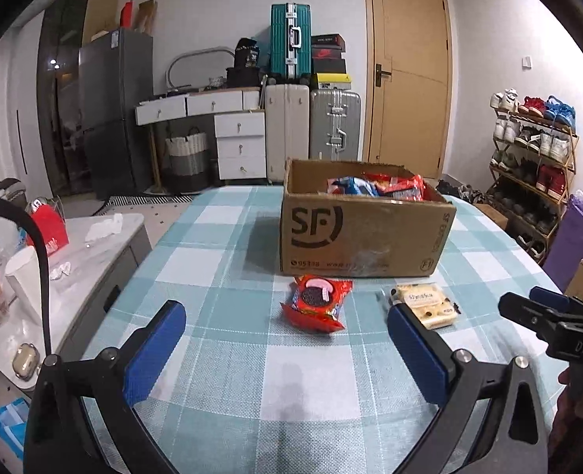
**Question:** From where the camera is, is the checked table at (222, 383) the more distant one compared to the open cardboard box at (361, 231)?
**Answer:** No

**Question:** From where the camera is, is the surface at (415, 348) the more distant one compared to the surface at (288, 52)?
**Answer:** No

**Question:** From where the camera is, is the surface at (443, 119) the more distant one compared to the surface at (378, 405)?
**Answer:** Yes

**Question:** From where the camera is, is the surface at (413, 374) the more distant one compared to the surface at (213, 101)?
**Answer:** No

**Question:** What depth would a depth sensor at the camera report for the surface at (243, 381)? Measure in m.
**Answer:** 0.175 meters

**Question:** What's the spatial distance between the open cardboard box at (361, 231) and the checked table at (222, 383)? Measure in m.
**Answer:** 0.206 meters

